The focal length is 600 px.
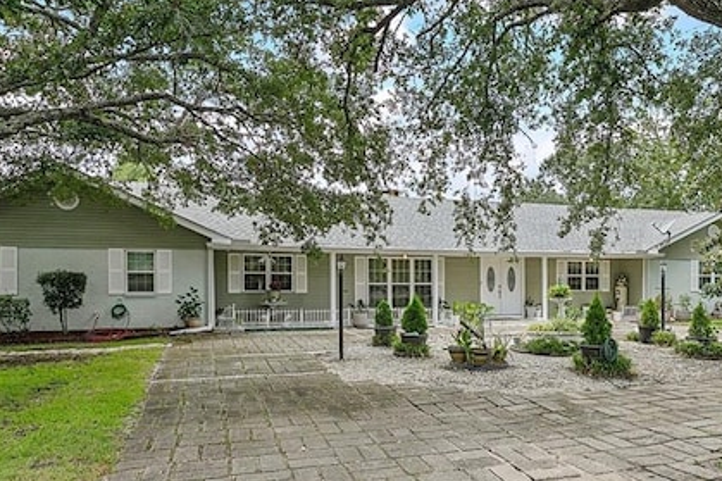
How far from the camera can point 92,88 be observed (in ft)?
32.3

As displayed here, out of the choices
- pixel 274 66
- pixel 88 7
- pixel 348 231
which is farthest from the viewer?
pixel 348 231

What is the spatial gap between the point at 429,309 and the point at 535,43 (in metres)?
11.5

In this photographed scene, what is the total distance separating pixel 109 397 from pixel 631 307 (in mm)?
16635

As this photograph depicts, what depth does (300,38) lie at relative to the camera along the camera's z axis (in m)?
6.78

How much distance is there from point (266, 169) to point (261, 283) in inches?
313

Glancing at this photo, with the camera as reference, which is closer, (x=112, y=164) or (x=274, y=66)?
(x=274, y=66)

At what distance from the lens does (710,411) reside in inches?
266

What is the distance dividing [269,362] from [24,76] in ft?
19.6

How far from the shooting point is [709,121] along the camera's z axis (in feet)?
24.4

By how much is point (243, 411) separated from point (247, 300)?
383 inches

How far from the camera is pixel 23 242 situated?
14589 millimetres

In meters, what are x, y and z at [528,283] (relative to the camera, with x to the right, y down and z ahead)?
(5.55, 1.39, 19.63)

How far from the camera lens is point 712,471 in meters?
4.70

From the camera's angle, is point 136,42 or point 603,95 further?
point 603,95

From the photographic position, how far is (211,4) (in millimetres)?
5831

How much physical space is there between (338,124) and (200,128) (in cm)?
275

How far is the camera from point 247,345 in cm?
1301

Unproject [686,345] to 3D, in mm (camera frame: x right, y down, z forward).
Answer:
(6127, 1962, 11073)

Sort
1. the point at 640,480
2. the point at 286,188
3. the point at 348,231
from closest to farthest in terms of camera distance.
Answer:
the point at 640,480
the point at 286,188
the point at 348,231

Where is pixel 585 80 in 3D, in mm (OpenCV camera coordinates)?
(2928, -2094, 7489)

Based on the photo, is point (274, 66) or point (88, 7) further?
point (274, 66)

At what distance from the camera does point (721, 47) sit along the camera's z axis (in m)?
6.90
